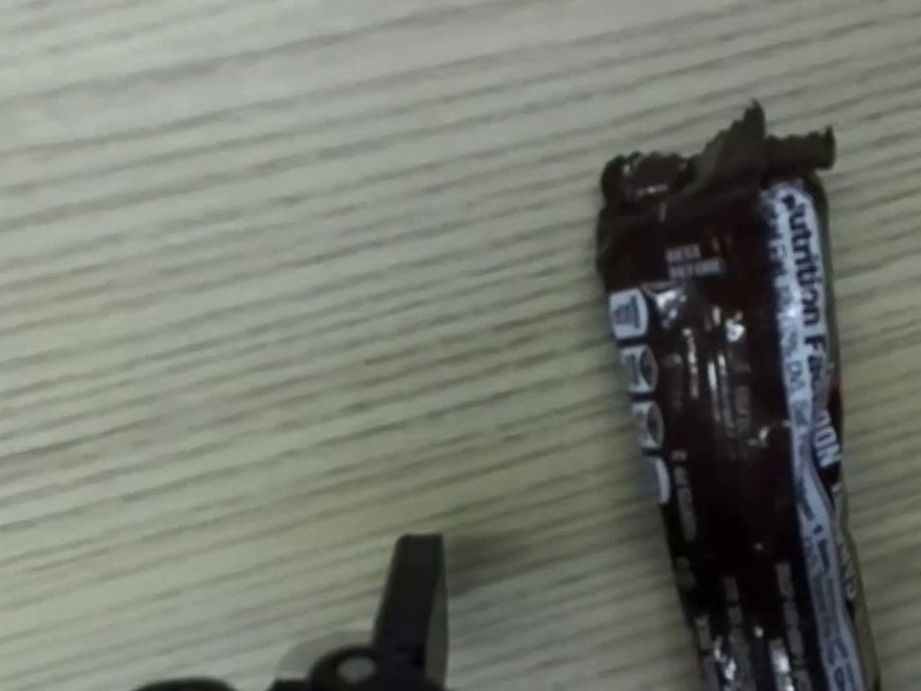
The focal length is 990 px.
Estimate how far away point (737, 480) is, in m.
0.15
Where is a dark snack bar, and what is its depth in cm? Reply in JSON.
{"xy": [746, 498], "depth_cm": 14.7}
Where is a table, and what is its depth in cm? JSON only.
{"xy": [121, 429], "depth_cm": 15.9}
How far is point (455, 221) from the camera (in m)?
0.16
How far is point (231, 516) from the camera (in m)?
0.16
